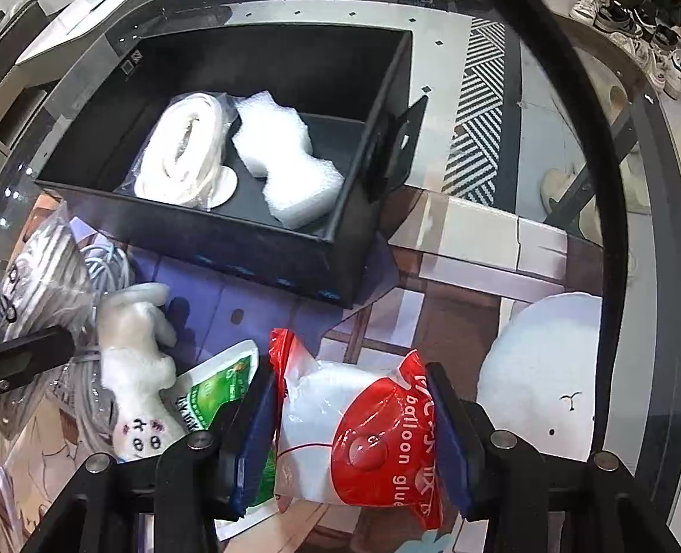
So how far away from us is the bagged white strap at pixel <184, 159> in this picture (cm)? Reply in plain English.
In camera coordinates, the bagged white strap at pixel <184, 159> has a depth of 19.3 cm.
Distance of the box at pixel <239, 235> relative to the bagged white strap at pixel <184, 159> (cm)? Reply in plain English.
The actual distance between the bagged white strap at pixel <184, 159> and the box at pixel <239, 235> is close to 10.8 cm.
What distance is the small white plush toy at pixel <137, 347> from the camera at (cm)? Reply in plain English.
Along the camera's viewing axis, the small white plush toy at pixel <137, 347> is 14.1 cm out.
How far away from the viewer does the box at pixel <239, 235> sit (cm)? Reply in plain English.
The range from the camera to the box at pixel <239, 235> is 12.2 cm.
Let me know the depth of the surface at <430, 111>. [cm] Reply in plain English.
The distance from the camera to the surface at <430, 111> is 75.0 cm.
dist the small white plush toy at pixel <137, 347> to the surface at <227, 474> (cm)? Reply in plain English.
The real-world distance between the small white plush toy at pixel <137, 347> and the surface at <227, 474> is approximately 9.8 cm.
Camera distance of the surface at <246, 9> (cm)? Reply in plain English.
The surface at <246, 9> has a depth from the camera of 103.2 cm.
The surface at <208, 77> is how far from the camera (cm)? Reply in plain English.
The scene depth at the surface at <208, 77> is 19.8 cm.
